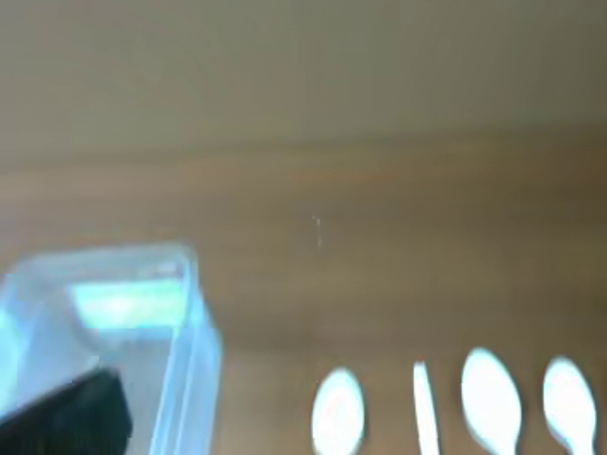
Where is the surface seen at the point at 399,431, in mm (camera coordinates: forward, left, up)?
(385, -67, -141)

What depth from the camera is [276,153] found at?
597 mm

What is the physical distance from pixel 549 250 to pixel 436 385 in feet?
0.522

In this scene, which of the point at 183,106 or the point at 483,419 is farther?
the point at 183,106

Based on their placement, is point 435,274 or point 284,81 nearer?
point 435,274

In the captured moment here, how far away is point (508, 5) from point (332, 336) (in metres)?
0.315

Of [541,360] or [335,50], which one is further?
[335,50]

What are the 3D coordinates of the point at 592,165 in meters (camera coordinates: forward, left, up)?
(0.509, -0.286, 0.061)

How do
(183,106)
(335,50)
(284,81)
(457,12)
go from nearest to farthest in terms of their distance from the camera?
(457,12) → (335,50) → (284,81) → (183,106)

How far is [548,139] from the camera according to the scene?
1.781 ft

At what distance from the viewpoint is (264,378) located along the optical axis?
1.418 feet

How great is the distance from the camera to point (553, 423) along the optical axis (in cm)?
36.2

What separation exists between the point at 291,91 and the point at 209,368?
266 millimetres

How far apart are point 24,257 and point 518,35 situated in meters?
0.496

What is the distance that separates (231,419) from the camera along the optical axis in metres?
0.417

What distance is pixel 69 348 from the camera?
0.475 m

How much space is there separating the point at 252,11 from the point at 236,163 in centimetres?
16.9

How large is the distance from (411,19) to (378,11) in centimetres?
3.0

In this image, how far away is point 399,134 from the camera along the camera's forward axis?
1.876 ft

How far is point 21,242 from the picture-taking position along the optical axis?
0.573m

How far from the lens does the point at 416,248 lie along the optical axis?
484 mm

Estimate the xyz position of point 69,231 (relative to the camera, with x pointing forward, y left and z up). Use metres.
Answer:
(0.573, 0.220, -0.003)

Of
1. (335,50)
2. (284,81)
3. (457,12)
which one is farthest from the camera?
(284,81)
